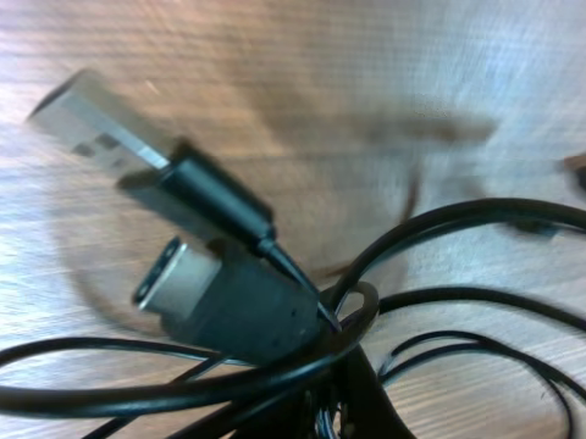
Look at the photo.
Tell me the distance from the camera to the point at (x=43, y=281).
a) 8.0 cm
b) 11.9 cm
b)
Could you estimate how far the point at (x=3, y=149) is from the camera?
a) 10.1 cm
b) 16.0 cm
a)
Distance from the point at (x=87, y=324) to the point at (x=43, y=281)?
2.0 cm
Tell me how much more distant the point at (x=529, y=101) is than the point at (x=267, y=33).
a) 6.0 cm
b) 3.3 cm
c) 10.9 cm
b)
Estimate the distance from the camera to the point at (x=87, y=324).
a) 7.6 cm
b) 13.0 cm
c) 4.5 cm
b)
